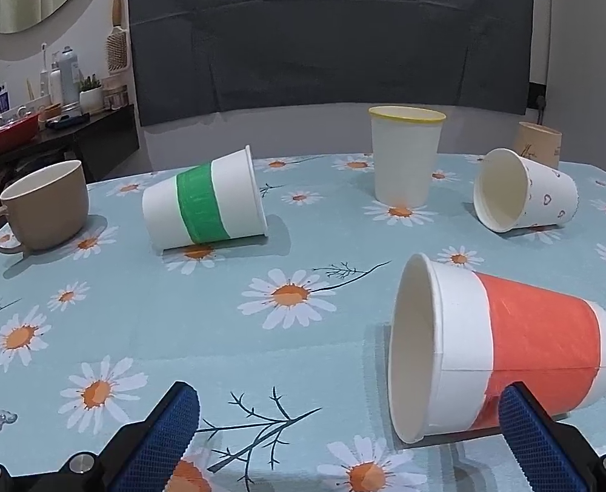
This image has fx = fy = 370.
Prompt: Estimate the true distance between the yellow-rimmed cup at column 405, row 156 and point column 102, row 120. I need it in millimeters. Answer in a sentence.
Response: The estimated distance from point column 102, row 120 to the yellow-rimmed cup at column 405, row 156 is 756 millimeters.

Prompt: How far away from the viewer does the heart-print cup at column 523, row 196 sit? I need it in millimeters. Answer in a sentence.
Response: The z-distance from the camera to the heart-print cup at column 523, row 196 is 262 millimeters.

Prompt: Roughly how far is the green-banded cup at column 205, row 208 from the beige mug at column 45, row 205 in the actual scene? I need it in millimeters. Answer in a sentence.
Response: The beige mug at column 45, row 205 lies at a distance from the green-banded cup at column 205, row 208 of about 178 millimeters.

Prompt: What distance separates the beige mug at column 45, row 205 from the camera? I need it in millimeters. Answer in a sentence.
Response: In camera coordinates, the beige mug at column 45, row 205 has a depth of 292 millimeters.

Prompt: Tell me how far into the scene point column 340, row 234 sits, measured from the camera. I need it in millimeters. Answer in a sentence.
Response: From the lens, point column 340, row 234 is about 304 millimeters away.

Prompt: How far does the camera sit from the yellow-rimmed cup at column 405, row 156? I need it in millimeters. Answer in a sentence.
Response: Along the camera's viewing axis, the yellow-rimmed cup at column 405, row 156 is 319 millimeters out.

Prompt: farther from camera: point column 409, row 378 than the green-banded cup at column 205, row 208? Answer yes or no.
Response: no

